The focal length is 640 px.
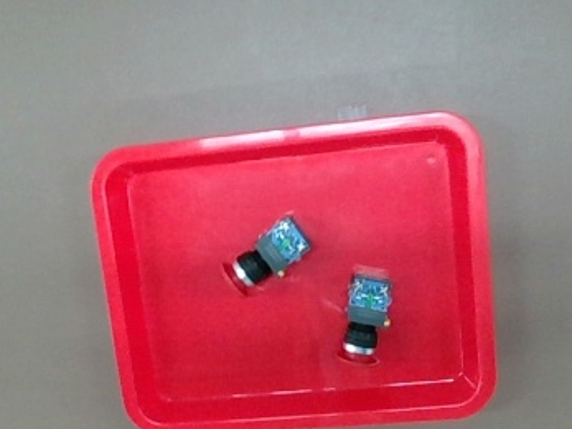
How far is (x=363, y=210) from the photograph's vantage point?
563 millimetres

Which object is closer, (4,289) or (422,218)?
(422,218)

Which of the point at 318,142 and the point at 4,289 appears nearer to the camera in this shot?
the point at 318,142

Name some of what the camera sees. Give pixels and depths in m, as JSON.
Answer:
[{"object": "red tray", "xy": [287, 416], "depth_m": 0.563}]

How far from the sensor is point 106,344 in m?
0.598

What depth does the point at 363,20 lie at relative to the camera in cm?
54.7

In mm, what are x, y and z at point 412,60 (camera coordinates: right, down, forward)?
(107, -129, 547)

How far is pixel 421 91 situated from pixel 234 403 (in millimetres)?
325

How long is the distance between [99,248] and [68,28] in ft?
0.641

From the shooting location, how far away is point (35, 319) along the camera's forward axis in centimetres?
60.1

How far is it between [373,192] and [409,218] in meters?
0.039

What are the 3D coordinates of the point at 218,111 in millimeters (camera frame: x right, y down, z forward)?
(-59, -90, 565)

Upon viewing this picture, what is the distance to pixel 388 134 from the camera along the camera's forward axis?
53.6cm

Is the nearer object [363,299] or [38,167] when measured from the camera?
[363,299]

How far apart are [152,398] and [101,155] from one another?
0.228 meters

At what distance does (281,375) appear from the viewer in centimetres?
58.6

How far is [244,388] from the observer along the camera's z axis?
590 mm

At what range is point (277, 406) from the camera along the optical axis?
1.888 ft
